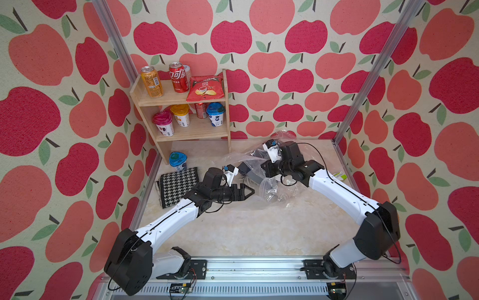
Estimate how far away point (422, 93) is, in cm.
68.1
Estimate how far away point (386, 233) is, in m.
0.461
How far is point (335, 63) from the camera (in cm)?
89.4
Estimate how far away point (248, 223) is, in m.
0.883
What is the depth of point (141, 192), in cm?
103.2
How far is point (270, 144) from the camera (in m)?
0.736
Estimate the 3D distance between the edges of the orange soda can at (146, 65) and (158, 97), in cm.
12.4
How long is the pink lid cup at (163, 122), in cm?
12.4
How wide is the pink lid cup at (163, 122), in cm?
8.4
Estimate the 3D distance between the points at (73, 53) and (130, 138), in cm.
40.2
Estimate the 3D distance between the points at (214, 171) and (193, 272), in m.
0.442
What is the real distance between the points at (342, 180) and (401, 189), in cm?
25.9
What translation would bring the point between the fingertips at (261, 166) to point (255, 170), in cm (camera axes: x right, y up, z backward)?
-1.9, -2.6, -5.5
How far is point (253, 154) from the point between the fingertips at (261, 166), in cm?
11.6
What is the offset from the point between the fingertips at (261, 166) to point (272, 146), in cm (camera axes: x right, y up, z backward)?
3.5, 8.3, 10.3
